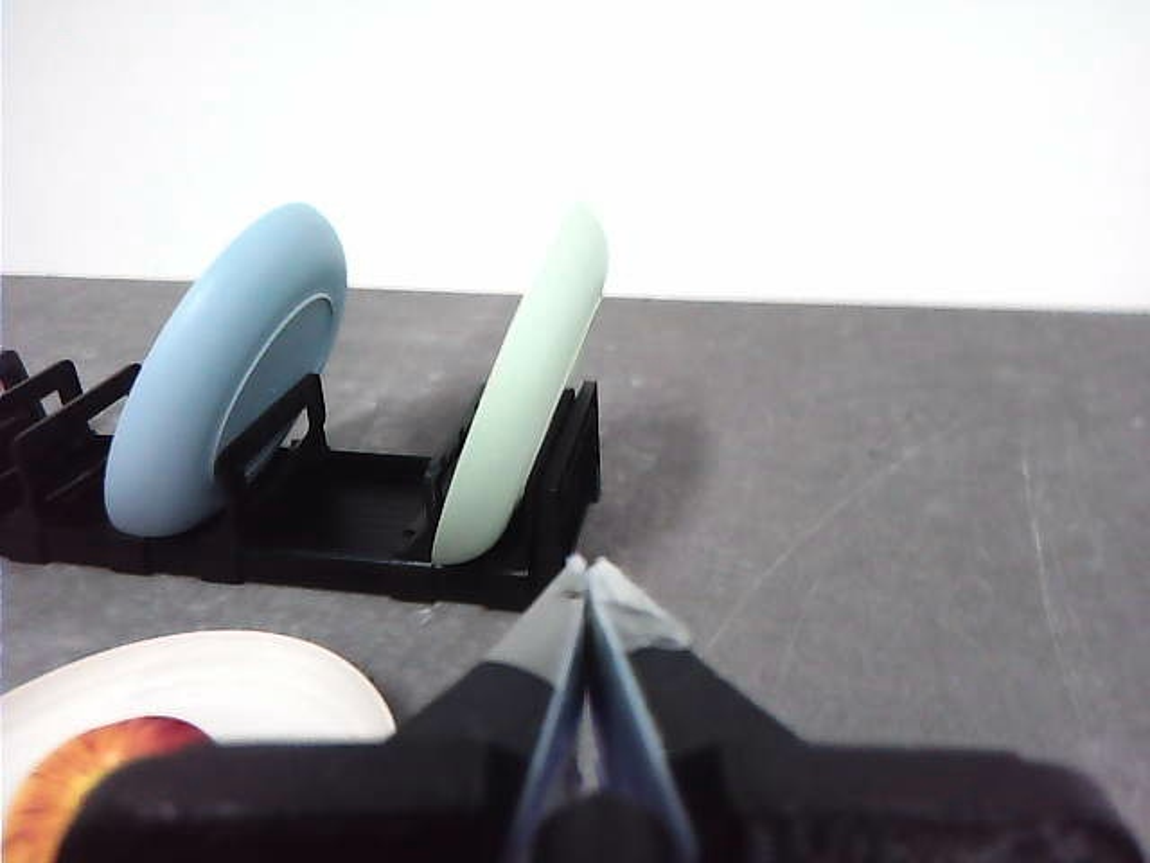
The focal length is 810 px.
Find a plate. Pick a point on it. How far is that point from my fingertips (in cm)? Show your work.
Where the fingertips would meet: pixel (588, 585), depth ≈ 13.4 cm
Plate: pixel (254, 324), depth ≈ 37.5 cm
Ahead = object depth − fingertip depth = 37.5 − 13.4 = 24.1 cm
Right of the fingertips ≈ -15.5 cm
Down from the fingertips ≈ -7.4 cm
Total distance = √(ahead² + right² + down²) = √(24.1² + (-15.5)² + (-7.4)²) = 29.6 cm
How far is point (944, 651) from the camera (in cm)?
38.5
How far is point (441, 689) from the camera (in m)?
0.376
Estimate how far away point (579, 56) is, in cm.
73.2
